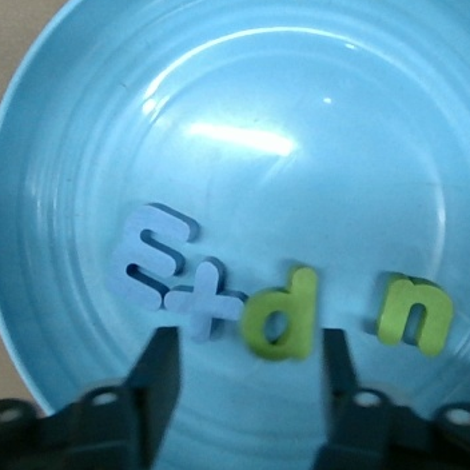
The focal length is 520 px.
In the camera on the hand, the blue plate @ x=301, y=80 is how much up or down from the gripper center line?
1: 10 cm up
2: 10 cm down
1

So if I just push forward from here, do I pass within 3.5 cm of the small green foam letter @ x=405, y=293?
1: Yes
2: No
2

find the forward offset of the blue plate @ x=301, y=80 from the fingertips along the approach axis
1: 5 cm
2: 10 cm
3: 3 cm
3

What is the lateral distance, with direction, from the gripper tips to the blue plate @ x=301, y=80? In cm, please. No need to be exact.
2 cm to the right

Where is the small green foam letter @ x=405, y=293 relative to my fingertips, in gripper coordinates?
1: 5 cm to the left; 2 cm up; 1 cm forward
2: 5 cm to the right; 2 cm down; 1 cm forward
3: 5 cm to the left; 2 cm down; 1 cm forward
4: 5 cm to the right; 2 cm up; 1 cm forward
4

